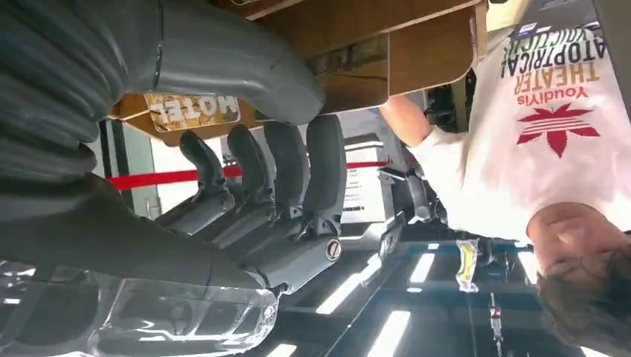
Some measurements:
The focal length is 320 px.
Question: Tell me the distance between the camera and pixel (235, 176). Answer in m.
Answer: Around 1.44 m.

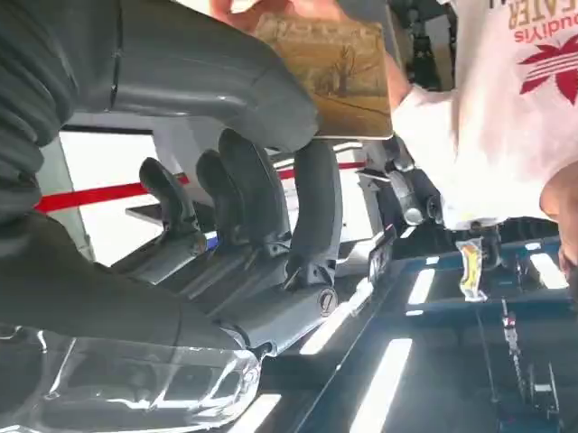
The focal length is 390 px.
Question: Tell me the distance between the camera and pixel (203, 202). Answer in m.
Answer: Around 1.30 m.

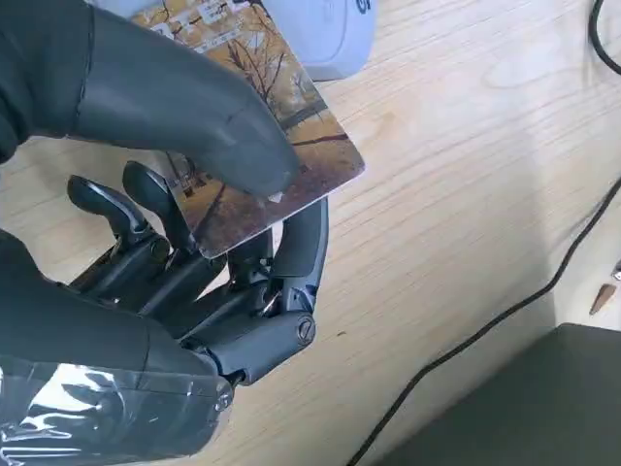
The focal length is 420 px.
Question: Tell me the distance between the camera and pixel (155, 141). Answer in m.
Answer: Around 0.08 m.

